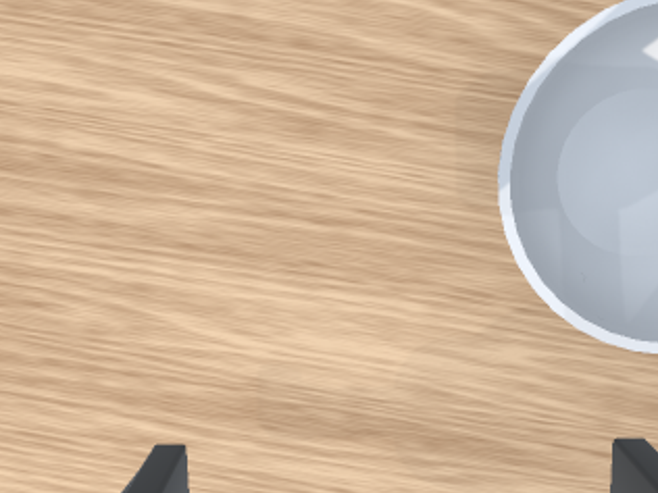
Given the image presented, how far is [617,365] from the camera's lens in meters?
0.238

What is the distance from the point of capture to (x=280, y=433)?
247 mm

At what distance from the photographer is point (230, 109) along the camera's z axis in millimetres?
235

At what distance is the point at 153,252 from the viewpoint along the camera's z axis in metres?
0.242

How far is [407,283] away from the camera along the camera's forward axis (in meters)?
0.238

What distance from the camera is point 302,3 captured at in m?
0.230

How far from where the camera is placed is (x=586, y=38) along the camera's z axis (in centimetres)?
19.7

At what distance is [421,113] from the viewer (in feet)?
0.761

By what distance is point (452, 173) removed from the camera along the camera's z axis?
234 mm
